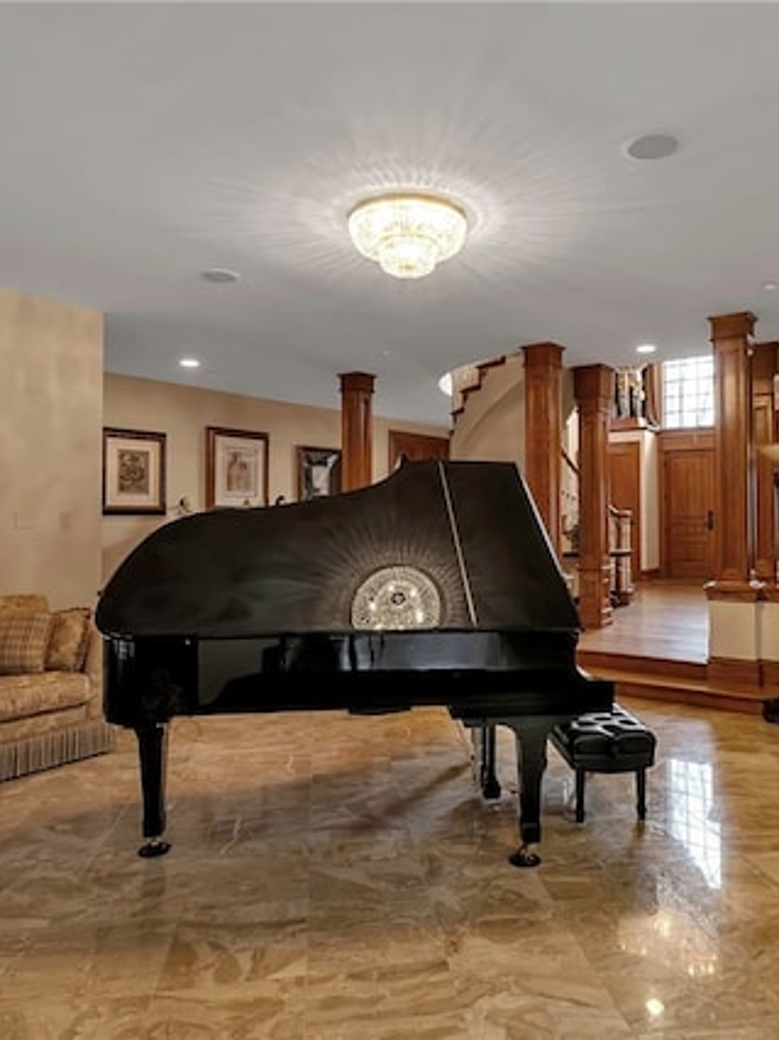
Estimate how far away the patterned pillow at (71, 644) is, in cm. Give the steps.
Endpoints: (74, 607), (64, 672)
Actual span ≈ 38.2 cm
Span in pixels = sqrt((74 - 64)^2 + (672 - 607)^2) = 66 px
Focal length ≈ 770 px
Depth = focal length * actual span / span in pixels = 770 * 38.2 / 66 = 445.7 cm
